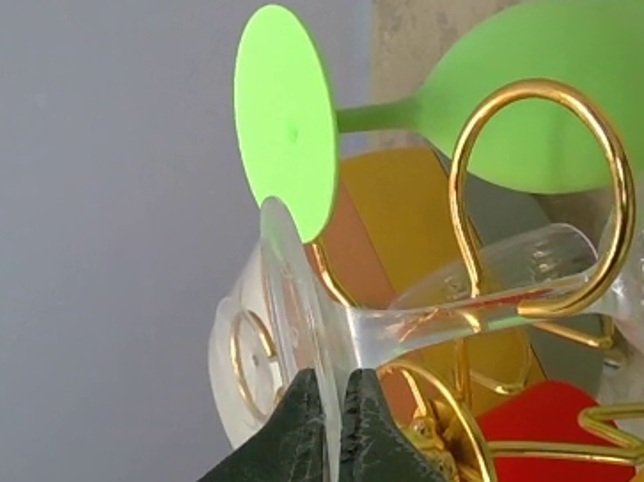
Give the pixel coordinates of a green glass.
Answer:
[582,82]

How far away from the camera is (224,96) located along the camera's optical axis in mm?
665

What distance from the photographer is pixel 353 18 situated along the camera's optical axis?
700mm

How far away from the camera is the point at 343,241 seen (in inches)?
16.75

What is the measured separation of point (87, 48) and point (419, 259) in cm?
34.8

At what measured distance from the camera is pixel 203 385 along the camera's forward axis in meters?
0.754

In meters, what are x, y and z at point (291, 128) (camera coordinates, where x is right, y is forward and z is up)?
(-0.009, 0.223, 0.036)

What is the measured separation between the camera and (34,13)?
0.570 m

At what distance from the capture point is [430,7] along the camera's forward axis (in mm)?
605

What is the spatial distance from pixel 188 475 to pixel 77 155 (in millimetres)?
379

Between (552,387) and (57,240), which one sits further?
(57,240)

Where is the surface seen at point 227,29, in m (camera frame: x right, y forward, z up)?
(-0.085, 0.645, 0.193)

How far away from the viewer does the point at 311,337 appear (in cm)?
14.8

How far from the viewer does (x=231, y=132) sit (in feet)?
2.226

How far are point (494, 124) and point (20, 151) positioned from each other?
1.560 feet

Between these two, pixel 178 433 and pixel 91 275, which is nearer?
pixel 91 275

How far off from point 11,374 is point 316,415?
0.617 meters
